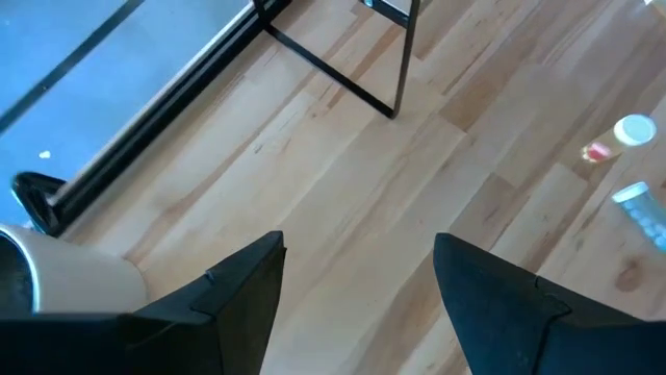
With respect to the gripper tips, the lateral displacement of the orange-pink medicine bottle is 24.0 centimetres to the right.
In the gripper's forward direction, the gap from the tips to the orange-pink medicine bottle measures 18.6 centimetres.
